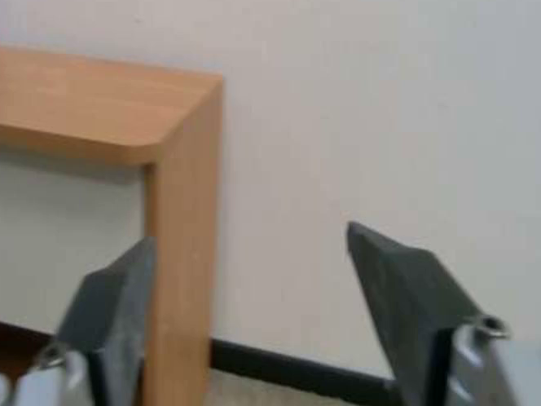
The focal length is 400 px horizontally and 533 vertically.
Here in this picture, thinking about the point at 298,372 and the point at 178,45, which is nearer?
the point at 178,45

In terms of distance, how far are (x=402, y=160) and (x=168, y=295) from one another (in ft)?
1.485

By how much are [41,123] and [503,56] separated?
0.633 meters

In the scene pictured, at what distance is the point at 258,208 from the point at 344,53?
241mm

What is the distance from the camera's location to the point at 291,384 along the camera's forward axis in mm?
826

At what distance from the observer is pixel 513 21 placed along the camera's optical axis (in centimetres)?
62.1

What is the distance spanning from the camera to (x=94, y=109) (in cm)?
37.8

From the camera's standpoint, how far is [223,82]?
635 mm

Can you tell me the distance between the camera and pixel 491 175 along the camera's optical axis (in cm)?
69.0

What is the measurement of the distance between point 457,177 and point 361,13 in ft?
0.850

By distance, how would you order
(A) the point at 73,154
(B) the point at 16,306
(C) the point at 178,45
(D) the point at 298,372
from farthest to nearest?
1. (D) the point at 298,372
2. (C) the point at 178,45
3. (B) the point at 16,306
4. (A) the point at 73,154

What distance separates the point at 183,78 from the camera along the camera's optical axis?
573 mm

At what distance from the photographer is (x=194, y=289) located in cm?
52.5

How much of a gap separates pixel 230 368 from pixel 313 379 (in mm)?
171

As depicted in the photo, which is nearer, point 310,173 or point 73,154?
point 73,154

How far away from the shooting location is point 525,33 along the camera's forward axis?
24.61 inches

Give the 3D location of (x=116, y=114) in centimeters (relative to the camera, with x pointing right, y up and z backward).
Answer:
(-15.0, 6.5, -37.8)

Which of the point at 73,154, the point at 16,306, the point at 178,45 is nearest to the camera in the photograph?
the point at 73,154

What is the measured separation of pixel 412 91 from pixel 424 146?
72mm

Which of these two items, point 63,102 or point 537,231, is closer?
point 63,102

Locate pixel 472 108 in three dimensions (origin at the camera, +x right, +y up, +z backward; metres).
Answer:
(0.310, 0.109, -0.659)

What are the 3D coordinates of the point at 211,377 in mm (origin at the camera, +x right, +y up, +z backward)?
(-120, -265, -791)

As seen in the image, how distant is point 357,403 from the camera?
0.827 m
